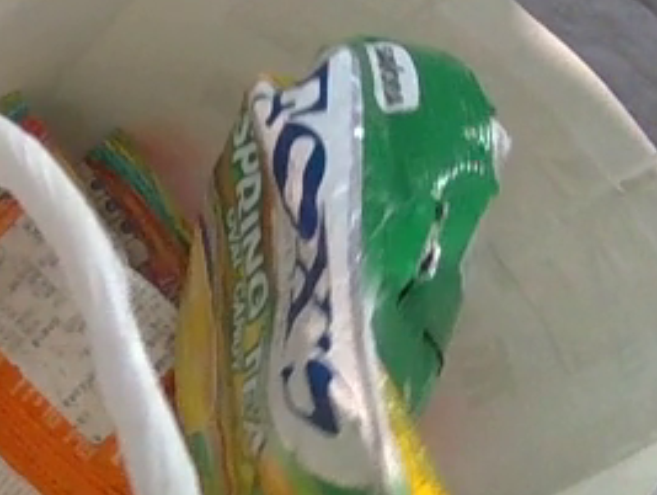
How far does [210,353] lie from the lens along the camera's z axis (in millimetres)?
191

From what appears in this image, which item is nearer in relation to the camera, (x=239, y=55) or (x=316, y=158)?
(x=316, y=158)

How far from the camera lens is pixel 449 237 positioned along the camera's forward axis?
0.567 feet

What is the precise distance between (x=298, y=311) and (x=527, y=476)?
0.445ft

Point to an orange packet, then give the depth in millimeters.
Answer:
(6,382), 244 millimeters

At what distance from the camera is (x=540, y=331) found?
0.900 feet

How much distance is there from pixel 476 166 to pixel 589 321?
103 mm

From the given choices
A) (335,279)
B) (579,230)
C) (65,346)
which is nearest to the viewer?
(335,279)

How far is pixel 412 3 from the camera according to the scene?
249 mm

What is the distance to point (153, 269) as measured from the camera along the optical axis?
0.904ft

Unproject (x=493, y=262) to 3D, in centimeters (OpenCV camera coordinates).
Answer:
(4.4, 0.4, 27.7)

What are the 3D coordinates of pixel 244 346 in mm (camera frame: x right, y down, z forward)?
(-15, 18, 173)

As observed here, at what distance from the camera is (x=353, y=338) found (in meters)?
0.154

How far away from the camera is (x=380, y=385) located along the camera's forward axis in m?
0.151

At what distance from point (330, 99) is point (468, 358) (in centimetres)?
13.2

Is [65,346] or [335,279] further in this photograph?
[65,346]

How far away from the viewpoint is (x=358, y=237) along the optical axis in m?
0.160
